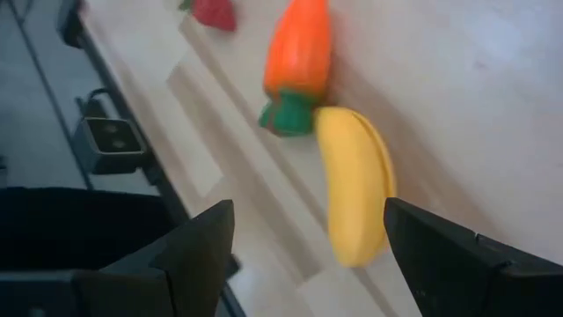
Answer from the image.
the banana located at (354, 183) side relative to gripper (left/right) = Right.
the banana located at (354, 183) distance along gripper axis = 39 millimetres.
